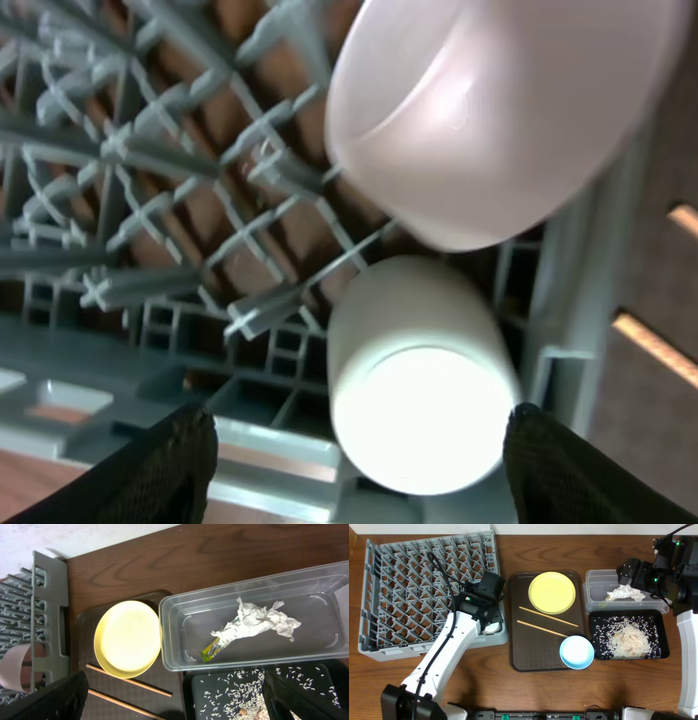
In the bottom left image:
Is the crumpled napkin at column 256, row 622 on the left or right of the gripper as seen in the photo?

right

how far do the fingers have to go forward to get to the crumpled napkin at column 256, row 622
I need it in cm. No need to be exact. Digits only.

21

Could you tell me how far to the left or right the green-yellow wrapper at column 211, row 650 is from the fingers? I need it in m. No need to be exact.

right 0.07

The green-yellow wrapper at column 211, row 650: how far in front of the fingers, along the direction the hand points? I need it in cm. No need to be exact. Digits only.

21

